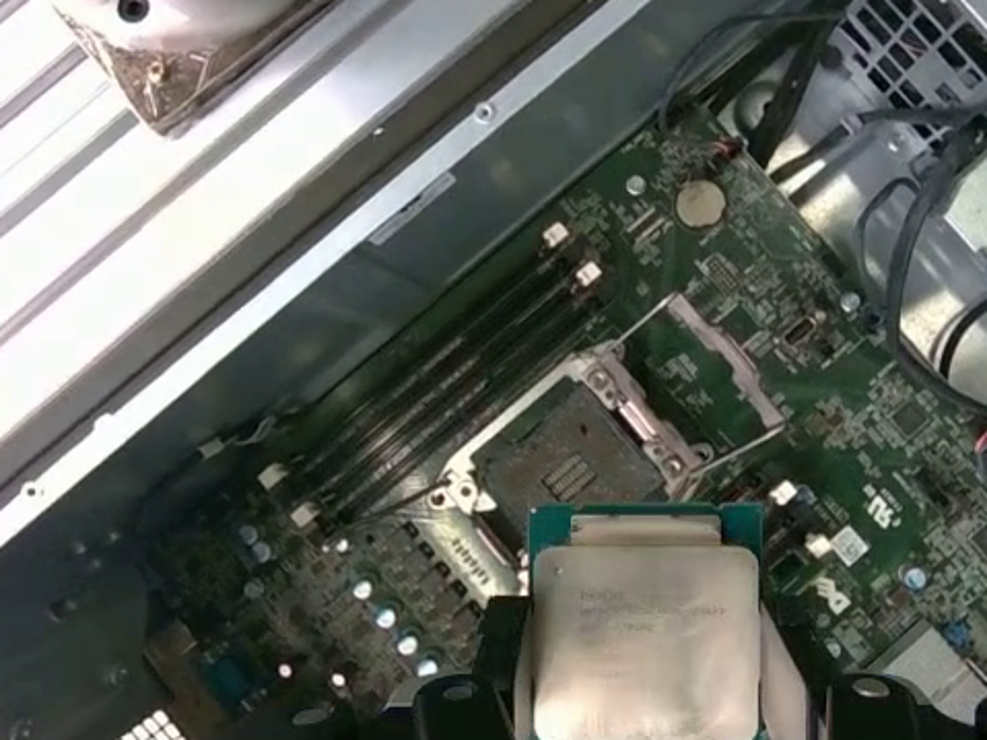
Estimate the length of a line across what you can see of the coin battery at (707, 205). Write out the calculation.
Real span ≈ 2.1 cm
Opposite edges: (674, 205), (726, 205)
Span in pixels = 726 − 674 = 52 px
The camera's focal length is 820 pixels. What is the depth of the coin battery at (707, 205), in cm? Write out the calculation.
Depth = focal length × real span ÷ span in pixels = 820 × 2.1 ÷ 52 = 33.1 cm
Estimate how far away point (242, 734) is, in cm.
10.2
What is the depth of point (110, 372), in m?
0.188
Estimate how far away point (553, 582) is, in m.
0.154
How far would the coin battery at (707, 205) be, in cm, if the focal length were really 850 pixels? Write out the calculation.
Depth = focal length × real span ÷ span in pixels = 850 × 2.1 ÷ 52 = 34.3 cm
